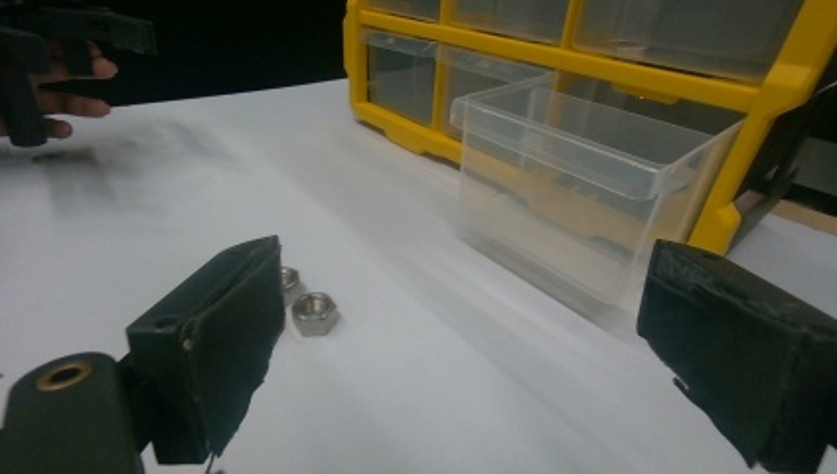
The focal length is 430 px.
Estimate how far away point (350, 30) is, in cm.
45.4
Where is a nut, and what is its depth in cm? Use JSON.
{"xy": [314, 309], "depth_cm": 23.0}
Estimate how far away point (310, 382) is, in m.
0.197
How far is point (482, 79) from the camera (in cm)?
35.5
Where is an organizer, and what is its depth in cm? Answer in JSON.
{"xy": [701, 66], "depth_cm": 23.6}
